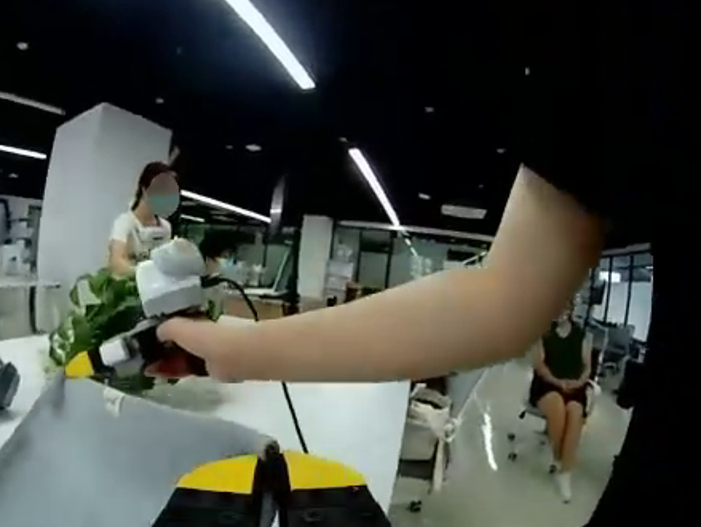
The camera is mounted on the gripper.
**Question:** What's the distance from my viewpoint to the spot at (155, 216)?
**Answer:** 150.3 cm.

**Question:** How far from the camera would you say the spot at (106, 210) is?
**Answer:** 264.4 cm.

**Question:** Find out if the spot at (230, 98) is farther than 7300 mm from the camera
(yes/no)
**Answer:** No.

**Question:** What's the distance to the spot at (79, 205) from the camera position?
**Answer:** 242.4 cm.

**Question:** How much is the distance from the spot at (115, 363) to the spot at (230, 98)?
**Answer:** 342.8 cm.

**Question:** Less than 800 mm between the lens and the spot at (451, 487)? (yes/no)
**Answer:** No.

